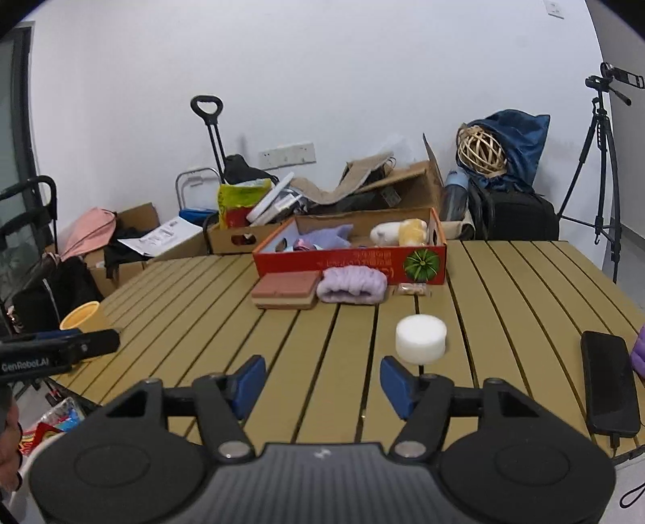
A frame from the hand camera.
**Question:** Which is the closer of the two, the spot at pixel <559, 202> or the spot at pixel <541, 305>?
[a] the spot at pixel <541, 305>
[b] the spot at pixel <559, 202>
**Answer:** [a] the spot at pixel <541, 305>

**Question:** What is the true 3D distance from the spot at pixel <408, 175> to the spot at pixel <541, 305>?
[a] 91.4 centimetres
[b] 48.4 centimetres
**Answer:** [b] 48.4 centimetres

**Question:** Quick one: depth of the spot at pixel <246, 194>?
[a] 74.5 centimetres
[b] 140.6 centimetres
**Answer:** [a] 74.5 centimetres

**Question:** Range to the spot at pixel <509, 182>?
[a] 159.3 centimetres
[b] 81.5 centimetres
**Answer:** [b] 81.5 centimetres

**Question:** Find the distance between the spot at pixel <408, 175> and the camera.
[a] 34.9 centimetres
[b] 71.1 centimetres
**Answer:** [b] 71.1 centimetres

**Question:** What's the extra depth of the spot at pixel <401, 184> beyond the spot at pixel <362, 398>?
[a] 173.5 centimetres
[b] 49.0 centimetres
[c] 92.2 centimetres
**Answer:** [b] 49.0 centimetres

